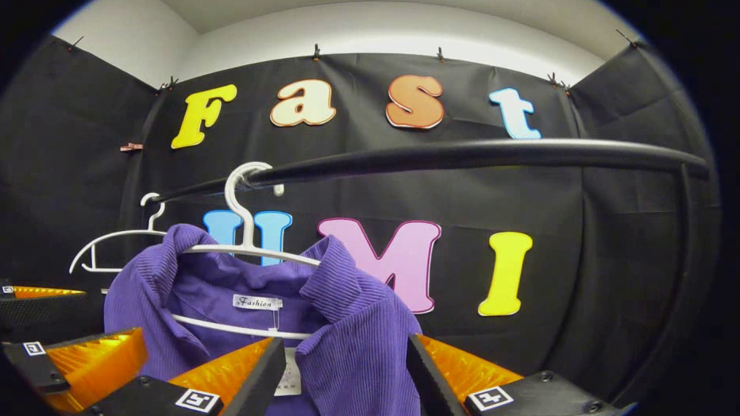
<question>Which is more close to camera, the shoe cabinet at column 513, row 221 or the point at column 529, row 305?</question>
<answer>Not in view.</answer>
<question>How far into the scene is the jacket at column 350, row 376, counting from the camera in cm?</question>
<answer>Approximately 22cm.</answer>
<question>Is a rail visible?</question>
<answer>Yes.</answer>
